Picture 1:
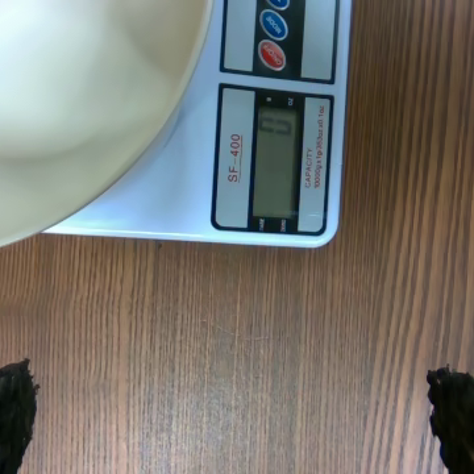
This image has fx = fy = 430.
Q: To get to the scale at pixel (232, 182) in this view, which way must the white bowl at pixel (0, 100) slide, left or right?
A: Right
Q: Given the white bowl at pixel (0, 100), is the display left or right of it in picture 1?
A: Right
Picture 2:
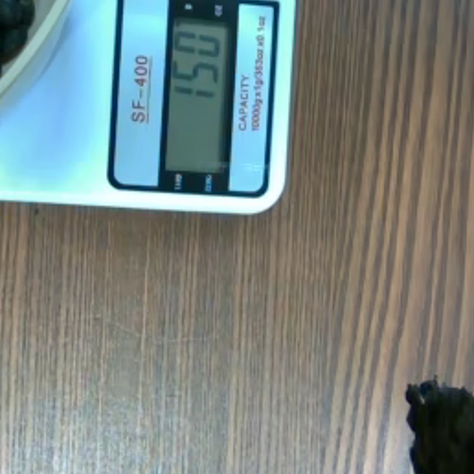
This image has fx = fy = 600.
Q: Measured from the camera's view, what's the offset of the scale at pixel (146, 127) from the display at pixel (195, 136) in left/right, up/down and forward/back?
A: Left 0.7 inches, up 0.1 inches and back 0.1 inches
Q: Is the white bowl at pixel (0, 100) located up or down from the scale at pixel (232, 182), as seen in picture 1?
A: Up
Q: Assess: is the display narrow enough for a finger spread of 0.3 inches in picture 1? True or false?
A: False
